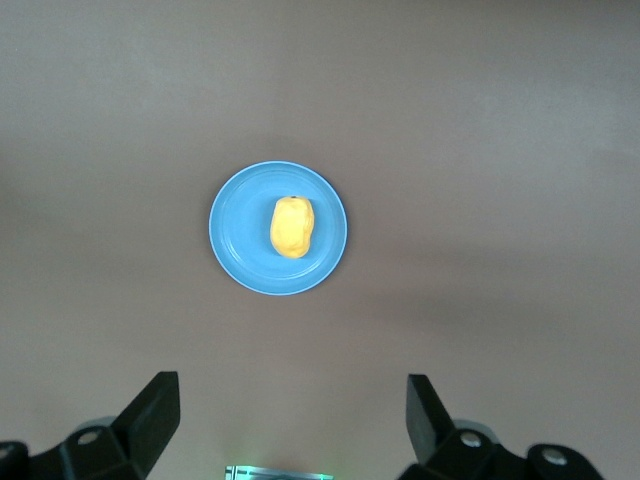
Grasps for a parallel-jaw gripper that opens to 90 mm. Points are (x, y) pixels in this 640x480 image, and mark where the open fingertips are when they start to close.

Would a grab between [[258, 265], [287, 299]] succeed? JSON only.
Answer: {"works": false, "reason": "finger_hits_object"}

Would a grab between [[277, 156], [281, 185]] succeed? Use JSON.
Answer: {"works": true}

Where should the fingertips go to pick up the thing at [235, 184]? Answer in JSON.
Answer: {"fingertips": [[269, 303], [275, 261]]}

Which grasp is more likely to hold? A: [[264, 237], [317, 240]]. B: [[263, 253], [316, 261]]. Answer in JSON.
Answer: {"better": "A", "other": "slips"}

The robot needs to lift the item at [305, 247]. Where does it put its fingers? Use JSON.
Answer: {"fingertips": [[265, 223], [319, 227]]}

